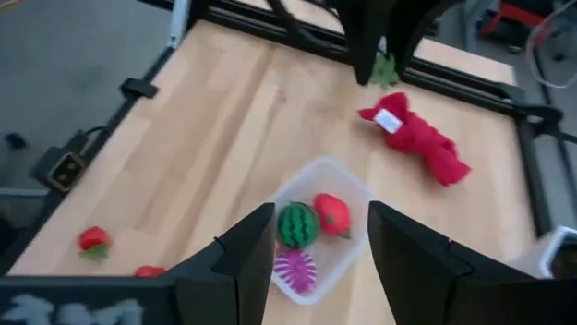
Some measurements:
1. camera to the spot at pixel (292, 78) distance pls
A: 0.603 metres B: 0.182 metres C: 0.332 metres D: 0.100 metres
A
2. Tell me the distance from the viewpoint to the spot at pixel (425, 30).
A: 0.463 metres B: 0.326 metres C: 0.229 metres
C
3. Is it the spot at pixel (165, 21) or the spot at pixel (142, 128) that's closer to the camera?
A: the spot at pixel (165, 21) B: the spot at pixel (142, 128)
B
